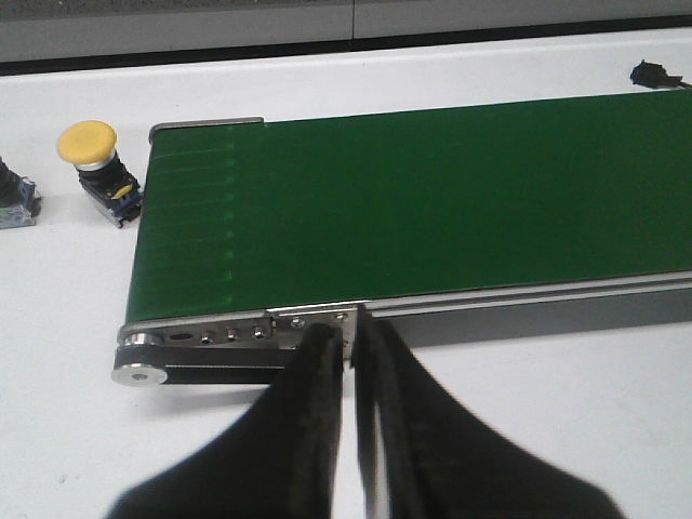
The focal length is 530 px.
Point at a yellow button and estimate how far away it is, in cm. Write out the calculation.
Pixel: (88, 143)
Endpoints: (57, 142), (115, 142)
Size in pixels = 115 - 57 = 58 px
Real size ≈ 3.8 cm
Distance from the camera = focal length * real size / size in pixels = 530 * 3.8 / 58 = 34.7 cm
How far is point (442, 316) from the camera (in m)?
0.318
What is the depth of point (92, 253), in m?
0.397
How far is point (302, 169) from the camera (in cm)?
35.5
